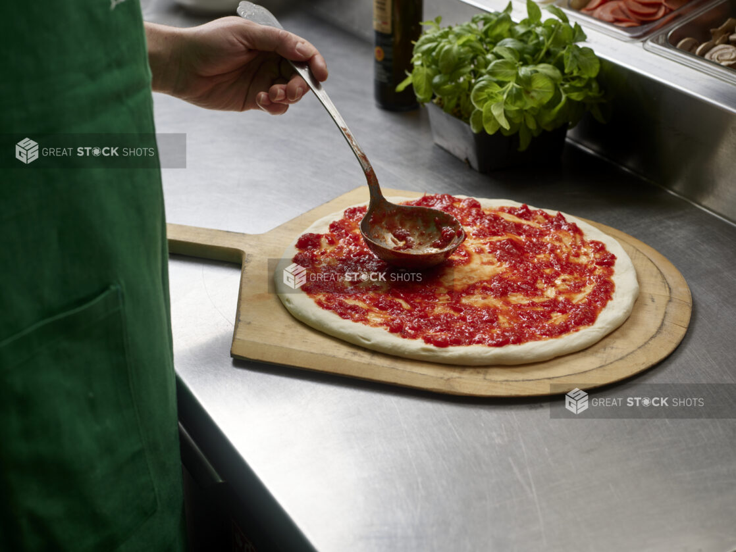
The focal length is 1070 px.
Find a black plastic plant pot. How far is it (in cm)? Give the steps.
Location: (491, 144)
Opposite edges: (432, 132), (560, 156)
Apparent size = √((560 − 432)² + (156 − 132)²) = 130 px
True size ≈ 16.1 cm
Depth = focal length × true size / apparent size = 1070 × 16.1 / 130 = 132.5 cm
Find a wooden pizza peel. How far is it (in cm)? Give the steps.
Location: (476, 381)
Opposite edges: (170, 249), (675, 345)
Apparent size = √((675 − 170)² + (345 − 249)²) = 514 px
True size ≈ 48.6 cm
Depth = focal length × true size / apparent size = 1070 × 48.6 / 514 = 101.2 cm
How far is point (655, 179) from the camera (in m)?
1.285
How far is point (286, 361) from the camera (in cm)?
99.0
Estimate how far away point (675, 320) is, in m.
1.038
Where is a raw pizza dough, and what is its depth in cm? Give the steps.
Location: (465, 351)
Opposite edges: (288, 310), (630, 310)
Apparent size = 630 − 288 = 342 px
True size ≈ 32.2 cm
Depth = focal length × true size / apparent size = 1070 × 32.2 / 342 = 100.7 cm
